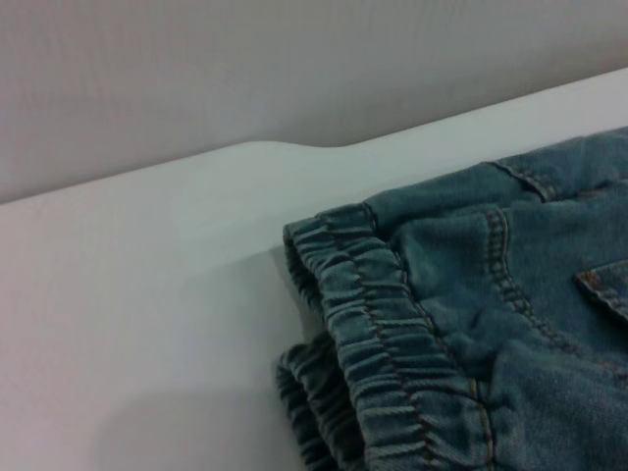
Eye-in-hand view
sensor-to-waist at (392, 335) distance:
0.23 m.
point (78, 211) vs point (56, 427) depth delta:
0.07 m.
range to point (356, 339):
0.23 m.
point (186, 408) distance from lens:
0.24 m.
